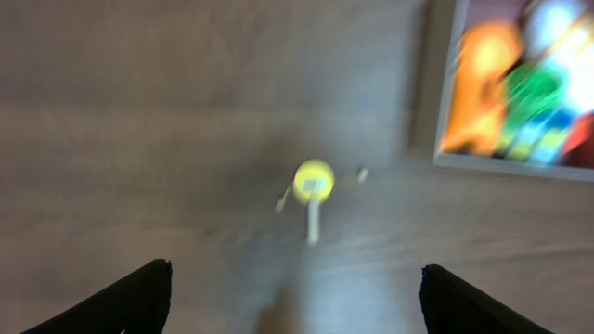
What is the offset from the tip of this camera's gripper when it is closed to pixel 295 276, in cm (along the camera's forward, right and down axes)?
(31.9, -0.3, 11.6)

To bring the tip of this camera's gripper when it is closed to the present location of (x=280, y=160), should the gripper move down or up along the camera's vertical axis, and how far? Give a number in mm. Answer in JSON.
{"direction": "up", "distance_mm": 44}

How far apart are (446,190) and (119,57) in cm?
46.1

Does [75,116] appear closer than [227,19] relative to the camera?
No

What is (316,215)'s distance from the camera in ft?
1.301

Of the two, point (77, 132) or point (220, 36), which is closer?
point (220, 36)

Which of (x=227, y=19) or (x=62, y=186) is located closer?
(x=227, y=19)

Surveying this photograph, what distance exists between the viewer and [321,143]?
38.9 centimetres

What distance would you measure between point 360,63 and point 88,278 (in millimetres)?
488

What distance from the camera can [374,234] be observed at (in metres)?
0.399

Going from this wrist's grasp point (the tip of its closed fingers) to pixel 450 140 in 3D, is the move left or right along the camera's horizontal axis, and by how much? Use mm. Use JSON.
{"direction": "right", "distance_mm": 166}

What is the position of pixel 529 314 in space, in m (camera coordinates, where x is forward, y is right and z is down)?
(0.397, 0.307, 0.195)

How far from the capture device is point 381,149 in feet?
1.262

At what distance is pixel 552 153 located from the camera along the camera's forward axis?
301 mm

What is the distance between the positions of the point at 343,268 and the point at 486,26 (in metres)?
0.328

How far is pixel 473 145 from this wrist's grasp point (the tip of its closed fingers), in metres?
0.304

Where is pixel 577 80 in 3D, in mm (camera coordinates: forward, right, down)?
(296, 276, -87)

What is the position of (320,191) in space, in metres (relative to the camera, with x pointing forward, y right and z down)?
(0.386, 0.028, 0.030)

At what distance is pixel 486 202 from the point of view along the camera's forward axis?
1.257 feet

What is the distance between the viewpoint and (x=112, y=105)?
402mm

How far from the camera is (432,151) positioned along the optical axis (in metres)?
0.306

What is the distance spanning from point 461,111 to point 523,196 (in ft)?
0.531

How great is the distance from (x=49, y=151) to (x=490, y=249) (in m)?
0.613

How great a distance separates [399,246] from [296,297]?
158mm

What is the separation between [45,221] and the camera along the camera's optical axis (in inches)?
16.97
